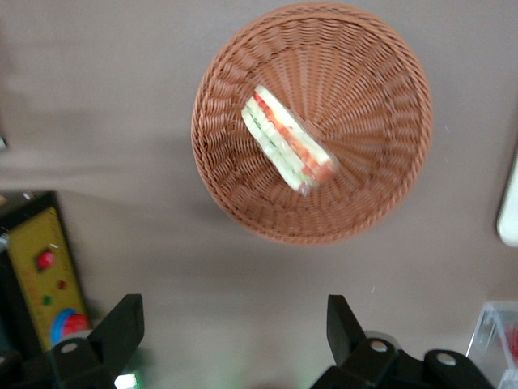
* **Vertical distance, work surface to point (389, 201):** 55 mm
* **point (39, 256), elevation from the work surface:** 72 mm
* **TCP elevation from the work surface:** 305 mm
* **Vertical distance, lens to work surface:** 440 mm
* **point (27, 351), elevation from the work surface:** 128 mm
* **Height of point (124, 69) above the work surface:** 0 mm
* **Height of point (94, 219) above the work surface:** 0 mm
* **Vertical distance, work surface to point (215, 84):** 46 mm
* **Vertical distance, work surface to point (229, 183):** 32 mm
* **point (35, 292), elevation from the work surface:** 97 mm
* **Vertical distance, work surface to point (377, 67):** 23 mm
